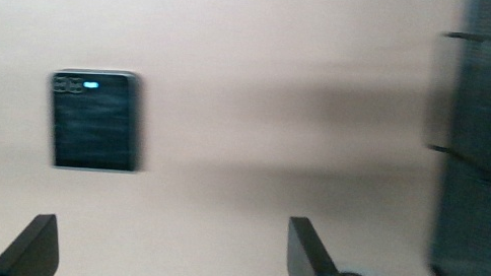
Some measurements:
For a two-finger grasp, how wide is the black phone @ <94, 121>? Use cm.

7.7

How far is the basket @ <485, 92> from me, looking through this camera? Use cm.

29.2

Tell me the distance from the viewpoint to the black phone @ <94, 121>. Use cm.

33.1

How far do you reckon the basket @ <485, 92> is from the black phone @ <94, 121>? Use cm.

30.7

